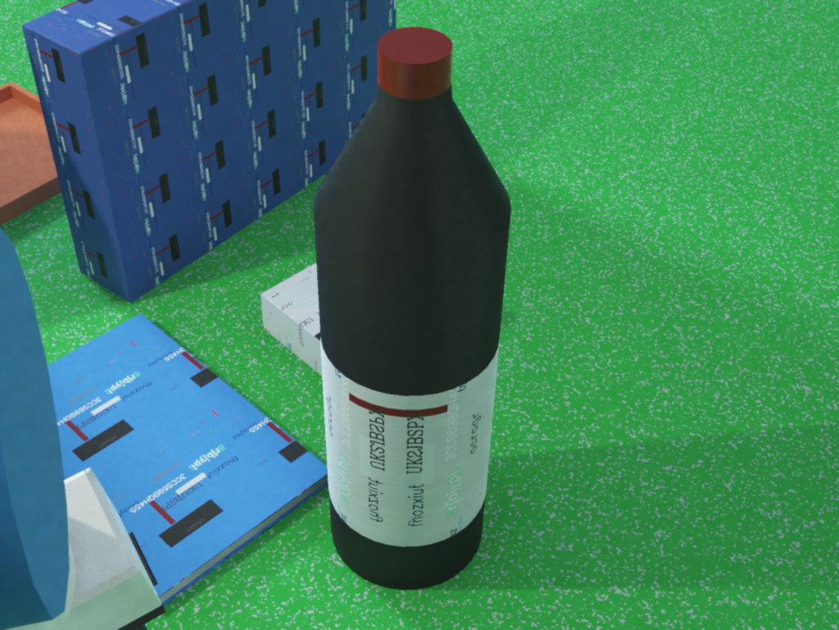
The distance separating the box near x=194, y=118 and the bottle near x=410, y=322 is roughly 0.34 metres.
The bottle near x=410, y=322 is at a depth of 0.49 metres.
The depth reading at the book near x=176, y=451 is 0.69 metres.
